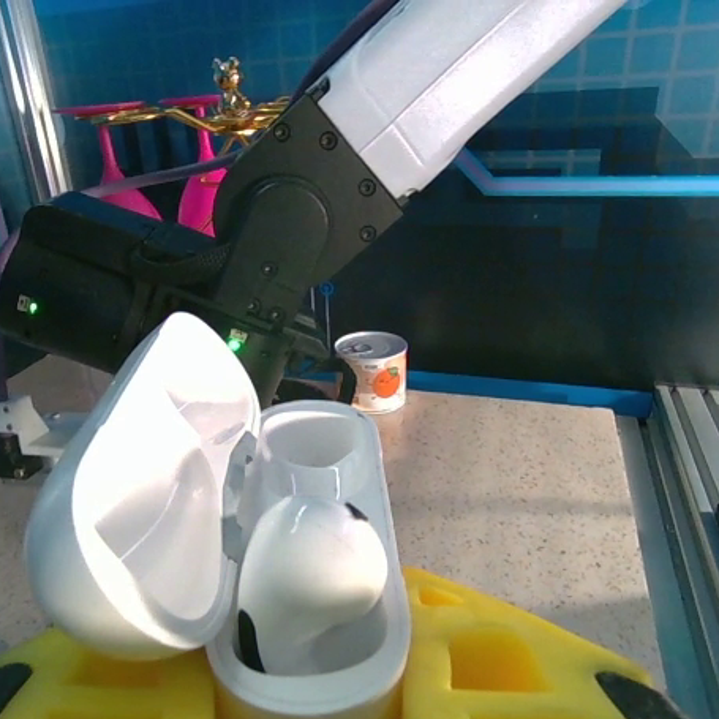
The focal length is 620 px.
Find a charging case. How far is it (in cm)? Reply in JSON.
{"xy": [155, 493], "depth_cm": 6.7}
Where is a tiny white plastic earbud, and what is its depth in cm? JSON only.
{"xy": [313, 569], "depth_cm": 6.0}
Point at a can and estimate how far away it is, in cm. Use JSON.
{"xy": [373, 354], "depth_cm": 62.0}
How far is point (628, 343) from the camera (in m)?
0.642
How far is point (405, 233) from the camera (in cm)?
67.6
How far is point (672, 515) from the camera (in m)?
0.482
